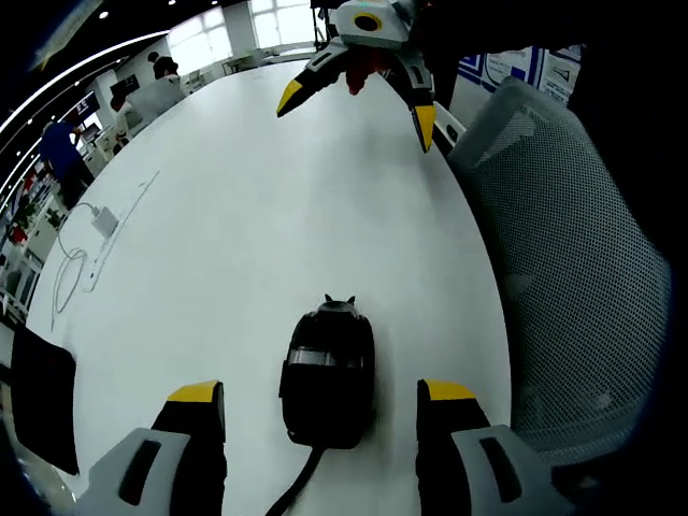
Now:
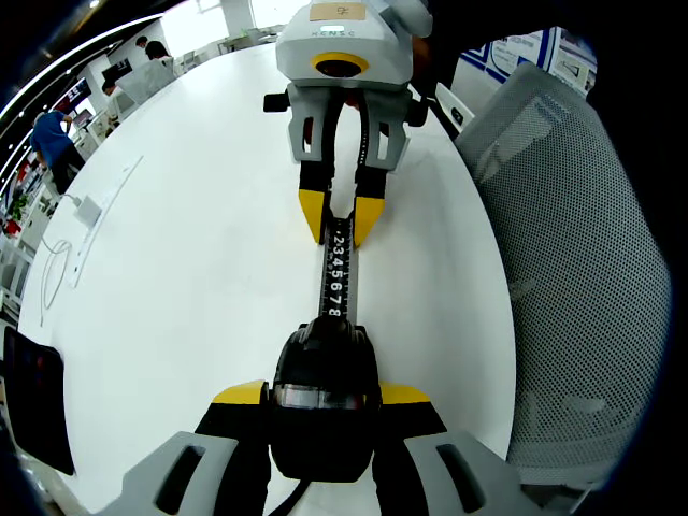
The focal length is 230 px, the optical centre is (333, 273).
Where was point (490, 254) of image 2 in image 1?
[481, 254]
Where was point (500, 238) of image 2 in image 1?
[492, 240]
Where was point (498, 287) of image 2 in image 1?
[489, 283]
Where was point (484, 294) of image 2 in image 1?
[476, 289]
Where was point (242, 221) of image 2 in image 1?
[255, 229]
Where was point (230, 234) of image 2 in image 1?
[244, 240]
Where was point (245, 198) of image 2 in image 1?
[257, 208]
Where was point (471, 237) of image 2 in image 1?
[463, 239]
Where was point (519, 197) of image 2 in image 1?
[508, 201]
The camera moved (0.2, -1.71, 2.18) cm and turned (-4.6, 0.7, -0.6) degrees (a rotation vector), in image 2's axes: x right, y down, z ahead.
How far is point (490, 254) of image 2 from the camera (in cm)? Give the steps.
Match in image 1: (481, 254)
Lens distortion: too large to triangulate
Estimated depth ~ 19.1 cm
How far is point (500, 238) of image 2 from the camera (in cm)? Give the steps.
Match in image 1: (492, 240)
Lens distortion: too large to triangulate
Estimated depth ~ 22.1 cm
